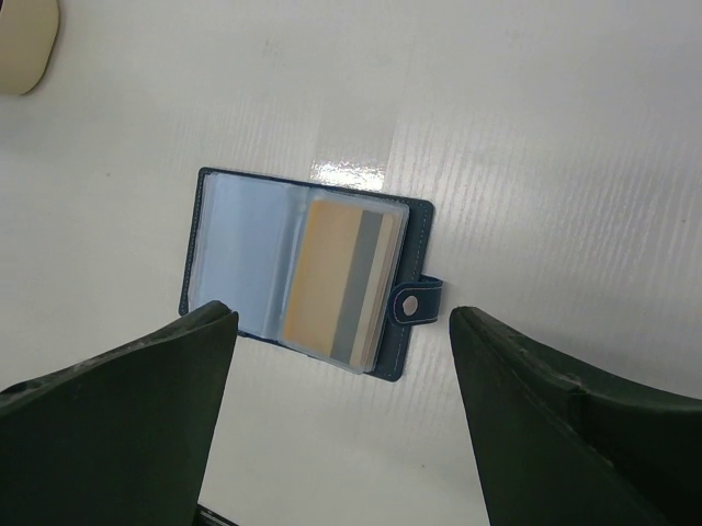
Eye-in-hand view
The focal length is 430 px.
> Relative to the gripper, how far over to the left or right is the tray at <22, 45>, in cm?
Left by 24.2 centimetres
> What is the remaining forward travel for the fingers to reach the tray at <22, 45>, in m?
About 0.245 metres
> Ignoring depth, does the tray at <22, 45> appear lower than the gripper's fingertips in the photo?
No
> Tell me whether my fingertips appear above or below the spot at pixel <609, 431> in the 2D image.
Above
